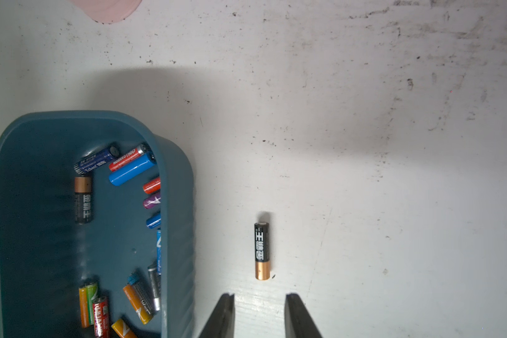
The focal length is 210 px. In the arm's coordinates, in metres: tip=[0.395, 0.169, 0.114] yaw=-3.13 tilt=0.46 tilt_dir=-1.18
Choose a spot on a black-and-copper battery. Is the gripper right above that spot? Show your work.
Black-and-copper battery: pixel (261, 228)
Going straight down, the gripper lands at: (275, 239)
Error right in the picture ≈ -0.012 m
Error up in the picture ≈ 0.011 m
Picture right, in the arm's axes = (cos(yaw), sin(yaw)) = (cos(-3.13), sin(-3.13)) = (-1.000, -0.012)
Picture up, in the arm's axes = (-sin(yaw), cos(yaw)) = (0.012, -1.000)
Move = error right × picture right + error up × picture up = -0.012 × (-1.000, -0.012) + 0.011 × (0.012, -1.000) = (0.012, -0.011) m
New position = tip + move = (0.395, 0.169) + (0.012, -0.011) = (0.407, 0.158) m
Distance to move = √(0.012² + (-0.011)²) = 0.016 m
Lined up (within 0.02 m)? 0.016 < 0.02, so yes
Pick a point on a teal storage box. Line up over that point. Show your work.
Teal storage box: pixel (49, 252)
Going straight down, the gripper lands at: (275, 239)
Error right in the picture ≈ -0.225 m
Error up in the picture ≈ -0.018 m
Picture right, in the arm's axes = (cos(yaw), sin(yaw)) = (cos(-3.13), sin(-3.13)) = (-1.000, -0.012)
Picture up, in the arm's axes = (-sin(yaw), cos(yaw)) = (0.012, -1.000)
Move = error right × picture right + error up × picture up = -0.225 × (-1.000, -0.012) + (-0.018) × (0.012, -1.000) = (0.225, 0.021) m
New position = tip + move = (0.395, 0.169) + (0.225, 0.021) = (0.620, 0.190) m
Distance to move = √(0.225² + 0.021²) = 0.226 m
Lined up before the move (within 0.02 m)? 0.226 ≥ 0.02, so no
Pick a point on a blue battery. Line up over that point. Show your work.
Blue battery: pixel (105, 155)
Going straight down, the gripper lands at: (275, 239)
Error right in the picture ≈ -0.171 m
Error up in the picture ≈ 0.074 m
Picture right, in the arm's axes = (cos(yaw), sin(yaw)) = (cos(-3.13), sin(-3.13)) = (-1.000, -0.012)
Picture up, in the arm's axes = (-sin(yaw), cos(yaw)) = (0.012, -1.000)
Move = error right × picture right + error up × picture up = -0.171 × (-1.000, -0.012) + 0.074 × (0.012, -1.000) = (0.172, -0.072) m
New position = tip + move = (0.395, 0.169) + (0.172, -0.072) = (0.567, 0.097) m
Distance to move = √(0.172² + (-0.072)²) = 0.186 m
Lined up before the move (within 0.02 m)? 0.186 ≥ 0.02, so no
